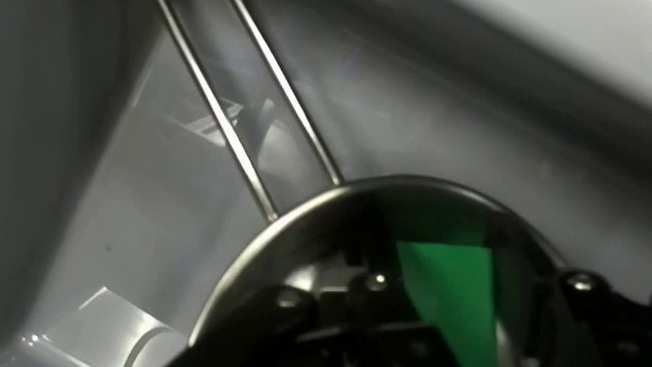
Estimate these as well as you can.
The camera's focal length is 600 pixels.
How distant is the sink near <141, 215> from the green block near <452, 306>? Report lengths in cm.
About 10.0 centimetres

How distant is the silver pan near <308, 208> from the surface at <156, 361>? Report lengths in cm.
About 8.6 centimetres

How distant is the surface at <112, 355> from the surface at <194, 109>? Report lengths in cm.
About 8.6 centimetres

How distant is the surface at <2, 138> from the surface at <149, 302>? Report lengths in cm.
About 7.3 centimetres

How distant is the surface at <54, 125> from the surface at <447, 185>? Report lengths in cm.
About 10.6 centimetres

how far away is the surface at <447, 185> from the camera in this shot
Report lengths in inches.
About 6.0 inches

